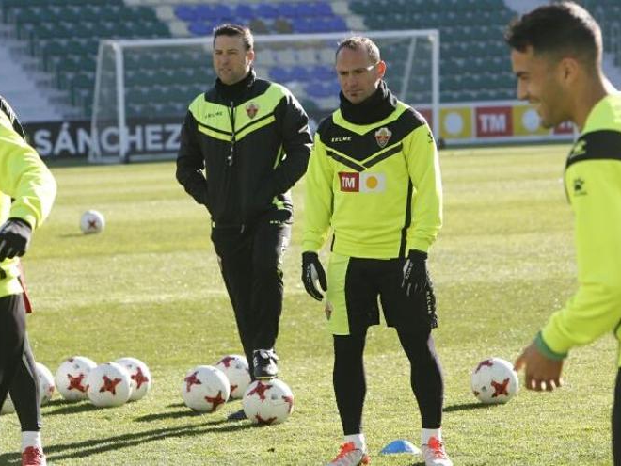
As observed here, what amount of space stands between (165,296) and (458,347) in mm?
6984

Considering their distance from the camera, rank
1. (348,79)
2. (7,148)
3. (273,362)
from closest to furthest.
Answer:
(7,148)
(348,79)
(273,362)

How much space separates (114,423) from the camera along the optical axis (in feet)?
52.8

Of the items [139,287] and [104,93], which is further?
[104,93]

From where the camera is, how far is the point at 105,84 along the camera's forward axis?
73.3 m

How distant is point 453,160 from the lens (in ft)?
213

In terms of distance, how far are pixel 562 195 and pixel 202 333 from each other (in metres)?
22.8

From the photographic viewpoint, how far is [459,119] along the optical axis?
3101 inches

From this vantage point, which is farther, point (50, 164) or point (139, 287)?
point (50, 164)

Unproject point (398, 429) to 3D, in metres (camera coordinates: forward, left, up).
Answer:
(15.14, -0.49, -1.08)

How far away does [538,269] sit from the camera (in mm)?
28586

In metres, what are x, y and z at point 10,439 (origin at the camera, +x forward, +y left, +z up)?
(15.22, 1.66, -1.14)

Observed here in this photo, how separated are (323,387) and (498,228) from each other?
755 inches

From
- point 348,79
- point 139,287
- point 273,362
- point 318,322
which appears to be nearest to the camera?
point 348,79

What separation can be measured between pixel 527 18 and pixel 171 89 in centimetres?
6560

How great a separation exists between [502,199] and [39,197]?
1412 inches

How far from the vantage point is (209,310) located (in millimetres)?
25077

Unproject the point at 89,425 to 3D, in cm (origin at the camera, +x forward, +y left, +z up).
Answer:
(1597, 128, -112)

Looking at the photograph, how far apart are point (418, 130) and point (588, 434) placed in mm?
2149

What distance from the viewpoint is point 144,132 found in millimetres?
71477

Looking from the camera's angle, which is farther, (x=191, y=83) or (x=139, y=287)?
(x=191, y=83)

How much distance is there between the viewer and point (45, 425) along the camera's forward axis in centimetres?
1602

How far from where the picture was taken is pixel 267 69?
2907 inches
